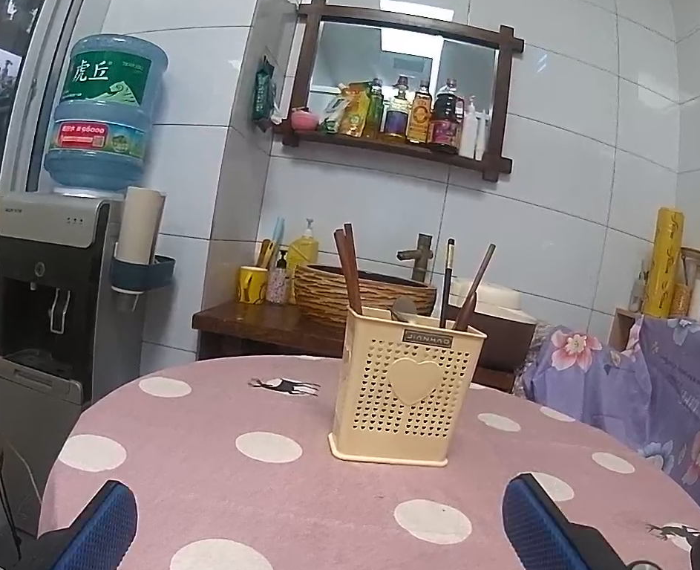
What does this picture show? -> It shows a utensil holder on a spotted pink tablecloth in a tiled room with a wash basin, a mirror and a water dispenser.
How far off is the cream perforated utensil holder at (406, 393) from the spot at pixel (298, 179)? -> 46.1 inches.
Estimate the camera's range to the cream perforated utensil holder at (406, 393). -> 18.1 inches.
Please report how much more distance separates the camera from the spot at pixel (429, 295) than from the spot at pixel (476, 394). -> 14.4 inches.
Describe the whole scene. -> A cream perforated holder with chopsticks stands on a table covered by a pink cloth with white spots. Behind it are a woven-look basin with a tap, a dark-framed mirror with bottles on its ledge, and a water dispenser on the left. Two blue and black gripper fingers show at the bottom of the view.
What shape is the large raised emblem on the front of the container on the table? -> A heart
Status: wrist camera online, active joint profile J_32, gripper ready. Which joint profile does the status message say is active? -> J_32
